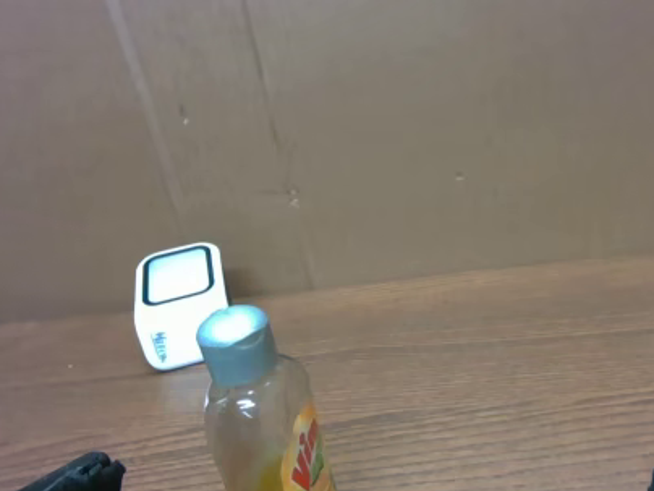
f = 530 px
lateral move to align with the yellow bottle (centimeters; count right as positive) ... -5.9
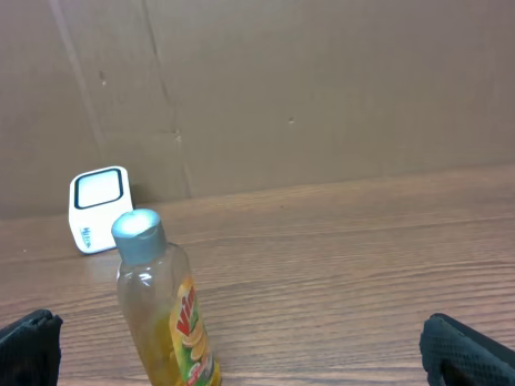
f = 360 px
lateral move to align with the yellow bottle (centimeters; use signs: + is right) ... -6.0
